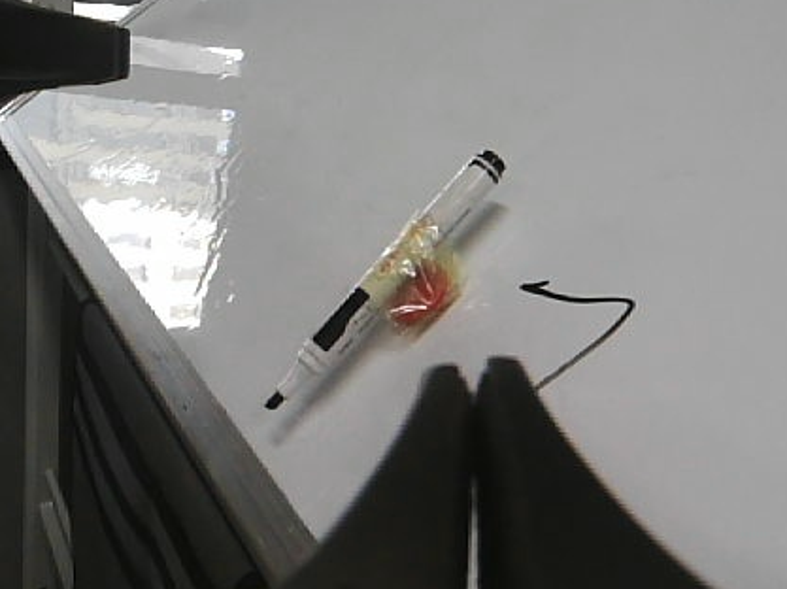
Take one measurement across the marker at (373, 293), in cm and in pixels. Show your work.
Real span ≈ 14.1 cm
Opposite edges: (272, 409), (495, 155)
Apparent span = sqrt((495 - 272)^2 + (409 - 155)^2) = 338 px
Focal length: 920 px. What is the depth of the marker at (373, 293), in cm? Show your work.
Distance from the camera = focal length * real span / apparent span = 920 * 14.1 / 338 = 38.4 cm
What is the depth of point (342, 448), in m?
0.357
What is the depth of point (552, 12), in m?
0.514
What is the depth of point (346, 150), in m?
0.529
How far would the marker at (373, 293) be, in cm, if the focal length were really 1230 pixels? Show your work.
Distance from the camera = focal length * real span / apparent span = 1230 * 14.1 / 338 = 51.3 cm
